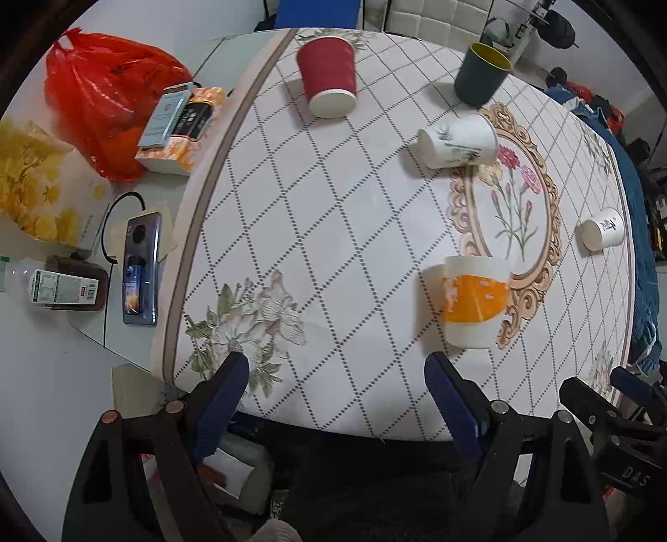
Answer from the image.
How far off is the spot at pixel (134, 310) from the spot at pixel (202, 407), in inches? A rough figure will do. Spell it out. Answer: Twelve inches
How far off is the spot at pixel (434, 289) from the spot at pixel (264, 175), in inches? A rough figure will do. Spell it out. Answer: Ten inches
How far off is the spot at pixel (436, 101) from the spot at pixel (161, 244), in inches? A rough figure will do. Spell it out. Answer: Eighteen inches
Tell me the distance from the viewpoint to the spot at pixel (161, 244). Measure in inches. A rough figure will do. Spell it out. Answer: Twelve inches
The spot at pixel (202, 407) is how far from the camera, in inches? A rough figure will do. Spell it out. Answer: Three inches
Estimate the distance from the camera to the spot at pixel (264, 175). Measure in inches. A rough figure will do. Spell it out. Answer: Twelve inches
